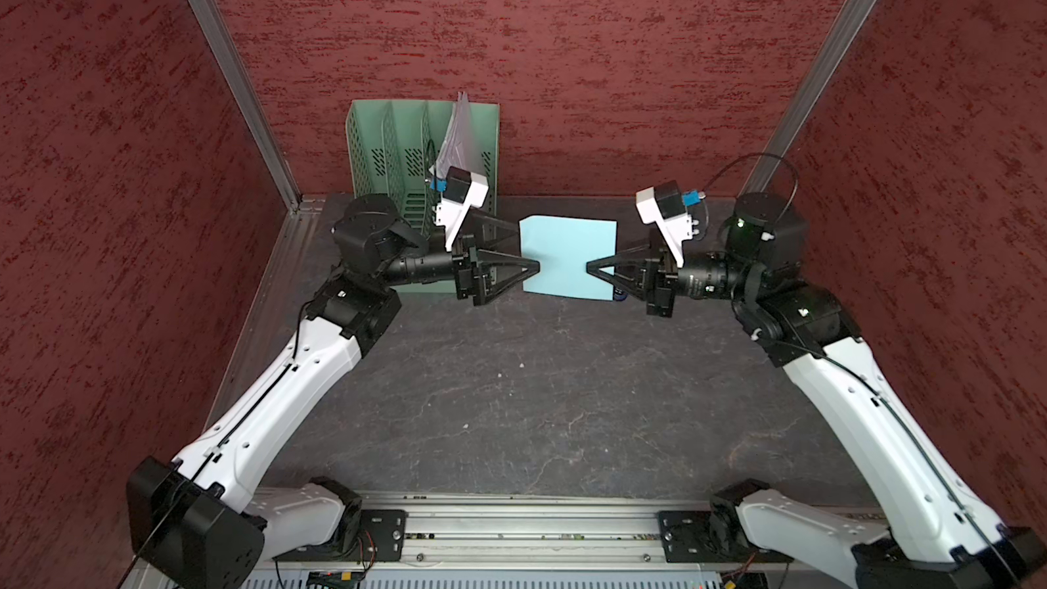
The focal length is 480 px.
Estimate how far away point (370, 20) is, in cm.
91.0
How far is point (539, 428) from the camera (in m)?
0.868
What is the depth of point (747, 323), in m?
0.500
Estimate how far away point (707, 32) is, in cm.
93.0
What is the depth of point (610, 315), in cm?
102.1
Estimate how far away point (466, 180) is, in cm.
52.9
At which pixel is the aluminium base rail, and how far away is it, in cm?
(452, 530), 77.7 cm
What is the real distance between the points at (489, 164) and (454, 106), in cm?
20.8
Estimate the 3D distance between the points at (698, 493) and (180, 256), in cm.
97.6
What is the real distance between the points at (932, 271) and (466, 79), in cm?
88.0
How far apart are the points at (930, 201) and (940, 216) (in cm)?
2.9
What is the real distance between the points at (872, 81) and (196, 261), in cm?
127.4
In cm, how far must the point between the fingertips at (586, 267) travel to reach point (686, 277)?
11.7
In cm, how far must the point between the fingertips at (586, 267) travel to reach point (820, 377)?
26.1
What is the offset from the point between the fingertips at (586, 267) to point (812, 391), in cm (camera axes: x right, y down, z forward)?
19.6, 11.4, -13.0
